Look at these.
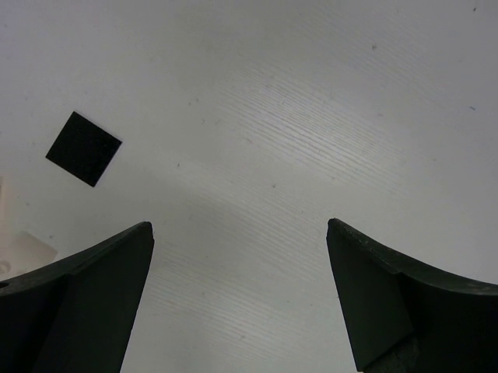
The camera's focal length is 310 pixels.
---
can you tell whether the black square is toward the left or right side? left
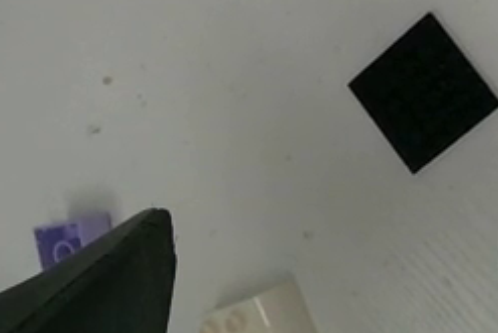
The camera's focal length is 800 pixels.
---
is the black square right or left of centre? right
